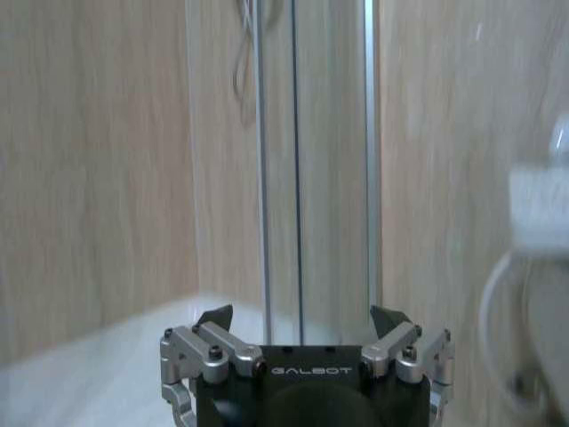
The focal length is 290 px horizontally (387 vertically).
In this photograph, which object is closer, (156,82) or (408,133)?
(408,133)

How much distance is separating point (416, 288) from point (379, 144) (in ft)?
0.88

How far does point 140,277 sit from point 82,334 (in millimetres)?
192

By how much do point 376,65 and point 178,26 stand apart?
752 mm

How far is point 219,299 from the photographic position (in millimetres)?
998

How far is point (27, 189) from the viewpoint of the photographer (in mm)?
708

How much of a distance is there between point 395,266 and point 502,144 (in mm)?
285

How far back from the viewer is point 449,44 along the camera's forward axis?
0.62 m

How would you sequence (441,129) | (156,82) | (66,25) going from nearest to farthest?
(441,129), (66,25), (156,82)

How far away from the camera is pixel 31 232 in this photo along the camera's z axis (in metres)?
0.71

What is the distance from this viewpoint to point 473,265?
611 mm

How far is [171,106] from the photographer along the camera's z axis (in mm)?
1026

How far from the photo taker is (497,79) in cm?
57.2

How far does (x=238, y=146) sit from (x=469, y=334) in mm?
736

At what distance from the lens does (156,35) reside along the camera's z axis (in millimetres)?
988

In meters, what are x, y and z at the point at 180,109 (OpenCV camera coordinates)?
(-0.395, -0.290, 1.052)

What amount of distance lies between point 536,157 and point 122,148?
3.375ft

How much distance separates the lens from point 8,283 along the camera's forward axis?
2.218ft

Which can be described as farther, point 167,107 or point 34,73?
point 167,107

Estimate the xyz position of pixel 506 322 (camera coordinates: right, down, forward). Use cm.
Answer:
(41.6, 15.3, 56.2)

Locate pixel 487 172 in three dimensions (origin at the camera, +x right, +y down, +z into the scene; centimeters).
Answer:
(39.7, -6.7, 58.7)

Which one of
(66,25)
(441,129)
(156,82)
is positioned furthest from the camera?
(156,82)
